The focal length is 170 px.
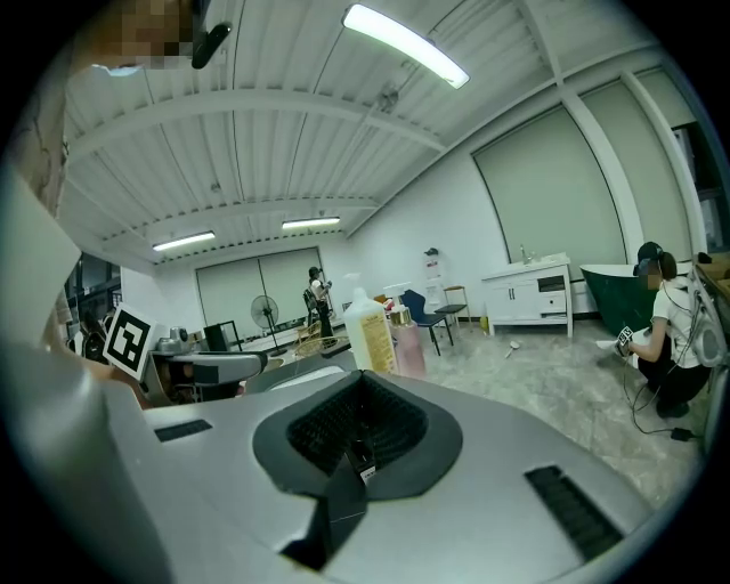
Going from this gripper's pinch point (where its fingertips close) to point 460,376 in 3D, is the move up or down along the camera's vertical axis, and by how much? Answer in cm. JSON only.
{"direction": "down", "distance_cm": 76.7}

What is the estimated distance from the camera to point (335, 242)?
4962mm

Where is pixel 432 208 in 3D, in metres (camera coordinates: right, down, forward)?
(1.208, -1.451, 2.789)

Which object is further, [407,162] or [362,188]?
[362,188]

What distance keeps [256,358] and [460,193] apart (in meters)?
3.15

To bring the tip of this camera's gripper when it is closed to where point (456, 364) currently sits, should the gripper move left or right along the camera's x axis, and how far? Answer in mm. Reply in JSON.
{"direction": "right", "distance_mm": 980}

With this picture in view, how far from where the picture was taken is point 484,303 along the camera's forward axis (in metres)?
2.36

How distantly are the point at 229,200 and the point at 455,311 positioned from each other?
12.487 ft

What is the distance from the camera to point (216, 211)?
2.20 metres

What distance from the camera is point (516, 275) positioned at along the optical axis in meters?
1.54

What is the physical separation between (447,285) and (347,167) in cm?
259.4

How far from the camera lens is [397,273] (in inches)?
149.43

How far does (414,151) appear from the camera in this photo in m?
2.31

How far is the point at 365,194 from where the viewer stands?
3.41m

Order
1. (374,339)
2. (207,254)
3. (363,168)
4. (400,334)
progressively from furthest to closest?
(207,254) → (363,168) → (374,339) → (400,334)

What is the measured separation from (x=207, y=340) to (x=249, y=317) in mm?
1201

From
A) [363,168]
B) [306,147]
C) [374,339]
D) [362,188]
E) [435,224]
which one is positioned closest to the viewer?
[374,339]

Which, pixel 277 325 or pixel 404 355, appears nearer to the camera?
pixel 404 355

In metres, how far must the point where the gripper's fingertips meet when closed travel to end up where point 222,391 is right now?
0.17

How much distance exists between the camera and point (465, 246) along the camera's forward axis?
2.46m

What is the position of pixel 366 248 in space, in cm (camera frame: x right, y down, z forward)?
(4.9, -112.3, 457.5)

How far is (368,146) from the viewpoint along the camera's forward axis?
80.75 inches

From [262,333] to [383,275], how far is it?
11.429ft

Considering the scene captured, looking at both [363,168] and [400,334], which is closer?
[400,334]

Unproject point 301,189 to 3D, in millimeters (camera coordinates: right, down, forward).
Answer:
(-1094, -1730, 2653)

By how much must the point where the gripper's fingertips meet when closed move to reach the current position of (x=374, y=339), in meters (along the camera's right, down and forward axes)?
(0.031, 0.071, 0.313)

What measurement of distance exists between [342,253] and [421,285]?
8.707 ft
